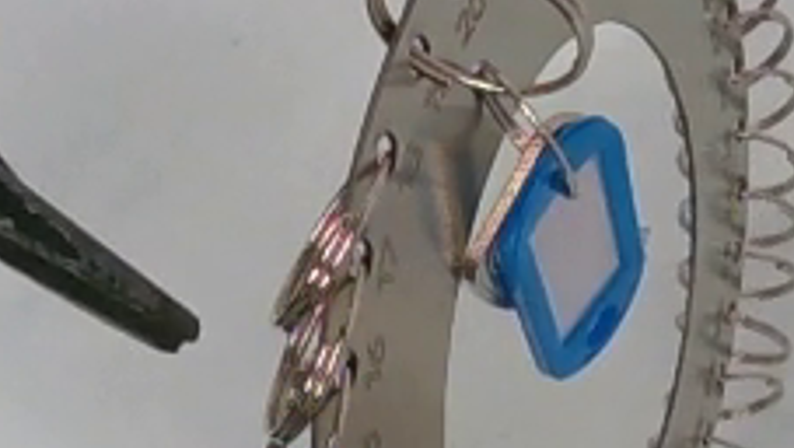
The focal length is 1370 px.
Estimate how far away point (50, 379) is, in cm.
36.3
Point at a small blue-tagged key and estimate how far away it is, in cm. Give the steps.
Location: (568, 243)
Edges: (526, 340), (624, 154)
Apparent size = sqrt((624 - 526)**2 + (340 - 154)**2) = 210 px
Actual size ~ 2.8 cm
Distance = focal length * actual size / apparent size = 1370 * 2.8 / 210 = 18.3 cm
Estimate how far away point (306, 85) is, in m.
0.371
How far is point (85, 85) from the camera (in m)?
0.392
